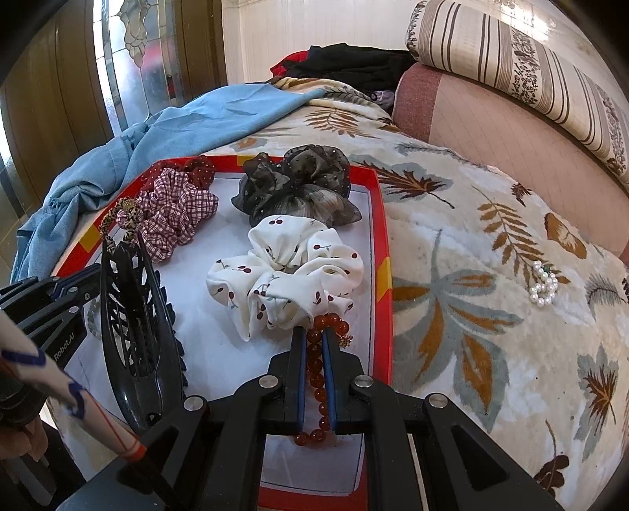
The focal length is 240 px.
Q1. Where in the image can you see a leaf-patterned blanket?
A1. (x=472, y=244)

